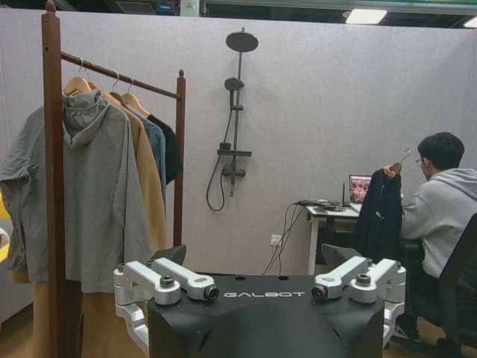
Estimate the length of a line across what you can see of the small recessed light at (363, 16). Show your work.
Real span ~ 41.7 cm
Edge pixels: (348, 16), (384, 16)
Span in pixels = 384 - 348 = 36 px
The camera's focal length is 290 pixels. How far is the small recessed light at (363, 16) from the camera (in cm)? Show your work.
Depth = focal length * real span / span in pixels = 290 * 41.7 / 36 = 335.9 cm
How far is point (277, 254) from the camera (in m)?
2.554
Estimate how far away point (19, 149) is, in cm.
103.9
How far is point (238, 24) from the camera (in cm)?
234.2
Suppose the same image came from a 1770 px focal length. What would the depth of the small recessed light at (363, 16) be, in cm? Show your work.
Depth = focal length * real span / span in pixels = 1770 * 41.7 / 36 = 2050.2 cm
